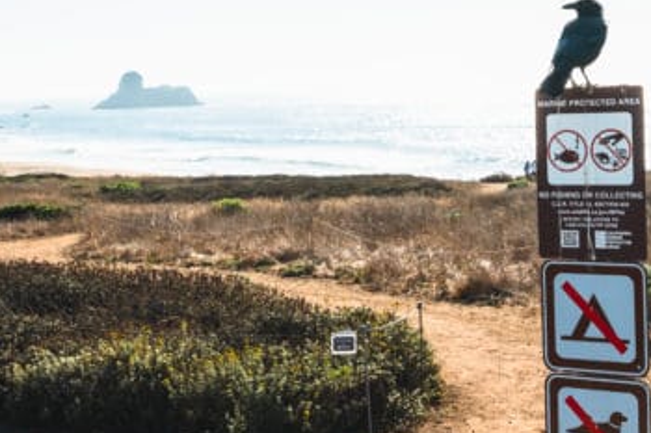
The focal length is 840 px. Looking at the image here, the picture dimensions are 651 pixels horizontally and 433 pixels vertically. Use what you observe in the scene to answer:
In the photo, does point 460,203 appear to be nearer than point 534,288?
No

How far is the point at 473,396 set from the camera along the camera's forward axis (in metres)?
9.86

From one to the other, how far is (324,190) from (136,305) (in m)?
25.2

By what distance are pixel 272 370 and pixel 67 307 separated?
4754 millimetres

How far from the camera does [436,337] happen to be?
12.5 m

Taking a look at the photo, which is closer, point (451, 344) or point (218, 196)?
point (451, 344)

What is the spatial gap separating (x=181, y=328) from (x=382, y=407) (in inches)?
131

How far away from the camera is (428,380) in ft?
32.3

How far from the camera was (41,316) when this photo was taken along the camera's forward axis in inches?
475

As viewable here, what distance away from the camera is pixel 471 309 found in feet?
47.1

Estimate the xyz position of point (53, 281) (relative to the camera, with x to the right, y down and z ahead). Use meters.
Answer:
(-4.21, 0.99, 13.68)

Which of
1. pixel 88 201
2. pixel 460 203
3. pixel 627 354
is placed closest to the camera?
pixel 627 354

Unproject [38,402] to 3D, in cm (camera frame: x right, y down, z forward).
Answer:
(-305, 197, 955)

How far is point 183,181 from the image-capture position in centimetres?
4655

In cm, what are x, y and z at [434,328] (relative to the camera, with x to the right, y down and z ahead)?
(169, 171, 1312)

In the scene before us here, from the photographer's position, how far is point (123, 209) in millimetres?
29240

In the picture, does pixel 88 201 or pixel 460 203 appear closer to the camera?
pixel 460 203

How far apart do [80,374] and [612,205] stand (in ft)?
25.5

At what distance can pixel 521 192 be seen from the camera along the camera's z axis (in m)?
32.4

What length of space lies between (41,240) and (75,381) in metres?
15.7

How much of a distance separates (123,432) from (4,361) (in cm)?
216

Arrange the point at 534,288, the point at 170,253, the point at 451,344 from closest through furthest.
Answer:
the point at 451,344 → the point at 534,288 → the point at 170,253

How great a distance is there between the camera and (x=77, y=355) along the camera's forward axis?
33.2 ft
